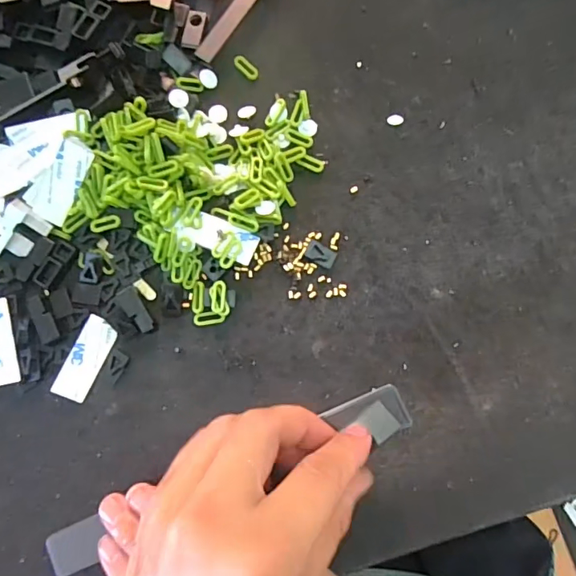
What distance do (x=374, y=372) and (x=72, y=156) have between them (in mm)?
224

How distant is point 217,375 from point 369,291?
10.7cm

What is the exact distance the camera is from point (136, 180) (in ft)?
0.90

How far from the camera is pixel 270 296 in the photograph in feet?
0.94

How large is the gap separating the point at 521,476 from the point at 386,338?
4.25 inches

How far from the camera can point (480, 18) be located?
31.3 cm

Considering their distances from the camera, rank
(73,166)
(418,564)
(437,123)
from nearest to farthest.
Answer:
(73,166) < (437,123) < (418,564)

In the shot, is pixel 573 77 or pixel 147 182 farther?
pixel 573 77

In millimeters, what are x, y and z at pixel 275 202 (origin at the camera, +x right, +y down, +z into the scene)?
(-8, -53, 287)

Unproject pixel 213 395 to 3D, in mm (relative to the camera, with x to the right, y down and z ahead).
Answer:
(-45, 65, 279)

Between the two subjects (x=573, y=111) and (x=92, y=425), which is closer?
(x=92, y=425)

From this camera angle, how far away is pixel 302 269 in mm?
288

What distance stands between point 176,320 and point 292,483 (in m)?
0.13

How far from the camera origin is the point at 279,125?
0.984 feet

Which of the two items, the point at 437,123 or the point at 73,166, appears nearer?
the point at 73,166

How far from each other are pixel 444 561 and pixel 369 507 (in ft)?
0.54

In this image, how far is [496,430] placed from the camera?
0.28m

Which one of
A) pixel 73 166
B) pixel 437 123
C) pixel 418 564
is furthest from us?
pixel 418 564

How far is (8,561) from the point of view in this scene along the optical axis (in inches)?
10.34

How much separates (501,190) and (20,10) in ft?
1.07

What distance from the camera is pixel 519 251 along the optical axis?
29.2 cm

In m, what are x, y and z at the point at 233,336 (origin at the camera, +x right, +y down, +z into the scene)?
(-0.034, 0.030, 0.285)

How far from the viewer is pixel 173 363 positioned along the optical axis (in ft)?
0.92
